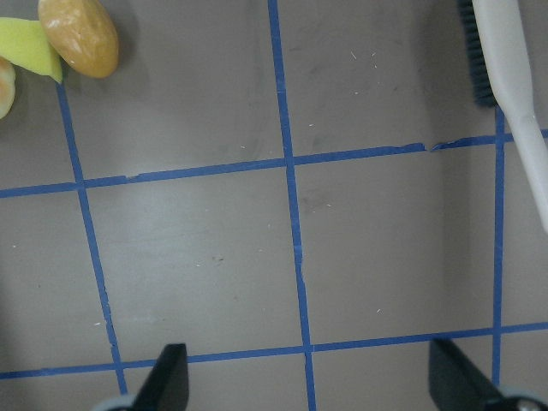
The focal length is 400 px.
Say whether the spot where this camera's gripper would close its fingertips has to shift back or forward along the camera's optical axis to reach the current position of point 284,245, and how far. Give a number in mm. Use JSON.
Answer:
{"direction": "forward", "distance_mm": 314}

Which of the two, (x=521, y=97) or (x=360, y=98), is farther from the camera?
(x=360, y=98)

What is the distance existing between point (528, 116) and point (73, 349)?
0.587 m

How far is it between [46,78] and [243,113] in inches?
8.69

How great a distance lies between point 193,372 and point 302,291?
18.0 cm

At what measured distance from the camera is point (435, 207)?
1.514ft

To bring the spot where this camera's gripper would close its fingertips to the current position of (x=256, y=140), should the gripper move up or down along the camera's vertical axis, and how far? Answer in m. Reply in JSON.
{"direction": "up", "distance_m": 0.132}

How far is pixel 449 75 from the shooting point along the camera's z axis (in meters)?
0.429

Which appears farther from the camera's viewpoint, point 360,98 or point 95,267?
point 95,267

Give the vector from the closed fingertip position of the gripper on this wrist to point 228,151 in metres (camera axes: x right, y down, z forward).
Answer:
(-0.065, -0.121, 0.290)

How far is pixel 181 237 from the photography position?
47.4 cm

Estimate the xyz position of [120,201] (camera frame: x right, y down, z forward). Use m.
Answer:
(-0.181, -0.006, 0.465)

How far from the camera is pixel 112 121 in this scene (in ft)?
1.462

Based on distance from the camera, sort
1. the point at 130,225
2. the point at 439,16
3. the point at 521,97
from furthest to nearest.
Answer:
the point at 130,225, the point at 439,16, the point at 521,97

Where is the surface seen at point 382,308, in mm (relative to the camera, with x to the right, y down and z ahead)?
(132, 126, 490)

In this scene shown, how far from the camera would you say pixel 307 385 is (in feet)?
1.694

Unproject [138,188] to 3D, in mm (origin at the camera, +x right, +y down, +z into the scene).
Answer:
(-159, -21, 462)

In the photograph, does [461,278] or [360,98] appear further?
[461,278]

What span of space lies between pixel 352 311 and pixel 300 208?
0.146 m

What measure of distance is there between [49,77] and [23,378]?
0.387 m

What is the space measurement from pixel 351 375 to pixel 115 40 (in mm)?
479

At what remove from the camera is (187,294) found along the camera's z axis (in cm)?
49.0

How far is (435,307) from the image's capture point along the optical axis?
1.605ft

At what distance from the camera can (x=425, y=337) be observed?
499 millimetres

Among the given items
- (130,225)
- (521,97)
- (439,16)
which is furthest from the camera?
(130,225)

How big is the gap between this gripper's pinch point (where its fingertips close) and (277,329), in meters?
0.352

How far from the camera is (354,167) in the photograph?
0.453 metres
